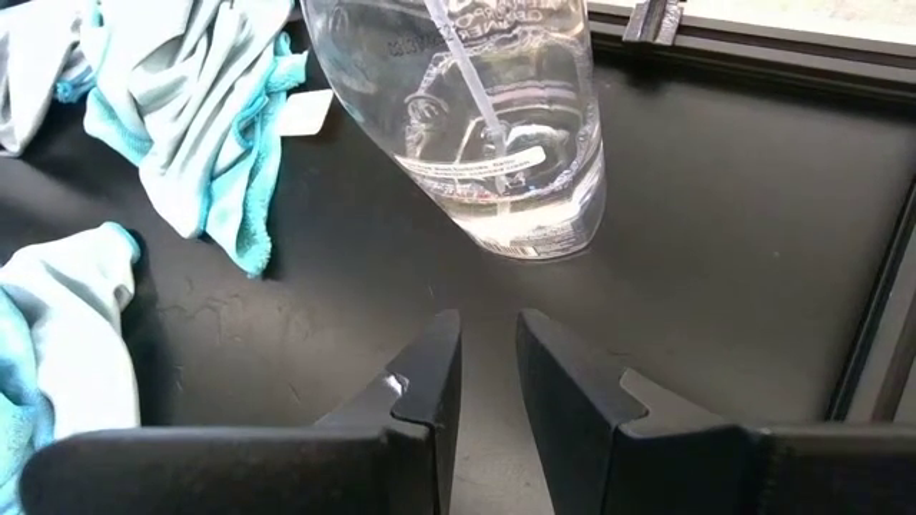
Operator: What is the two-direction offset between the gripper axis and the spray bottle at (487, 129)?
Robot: 1 millimeter to the left, then 42 millimeters up
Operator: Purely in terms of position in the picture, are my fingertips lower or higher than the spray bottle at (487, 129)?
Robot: lower
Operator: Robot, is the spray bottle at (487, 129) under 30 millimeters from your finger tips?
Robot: no
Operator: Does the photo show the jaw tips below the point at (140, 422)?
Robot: no
